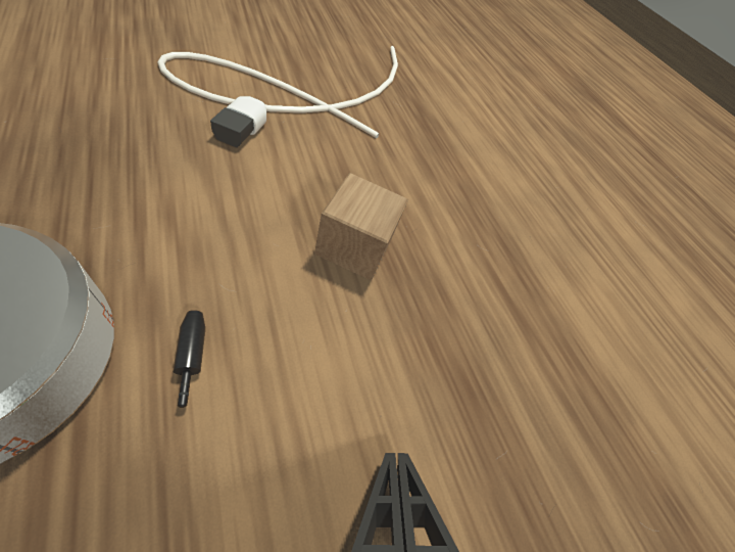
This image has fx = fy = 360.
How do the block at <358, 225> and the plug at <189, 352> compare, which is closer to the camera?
plug

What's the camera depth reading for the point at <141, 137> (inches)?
8.5

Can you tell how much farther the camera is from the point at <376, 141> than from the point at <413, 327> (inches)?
3.2

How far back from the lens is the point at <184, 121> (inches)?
9.2

